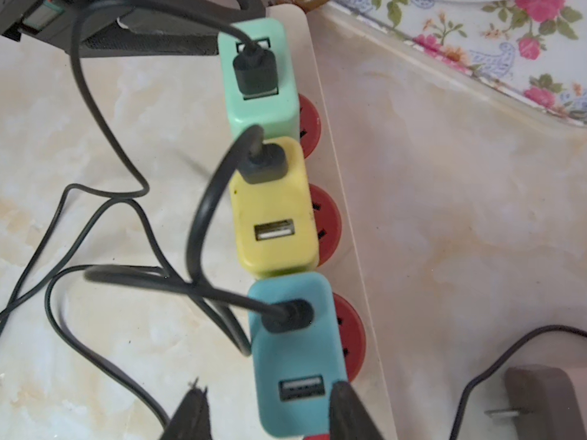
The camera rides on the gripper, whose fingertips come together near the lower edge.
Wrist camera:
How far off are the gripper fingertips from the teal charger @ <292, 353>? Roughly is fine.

2 cm

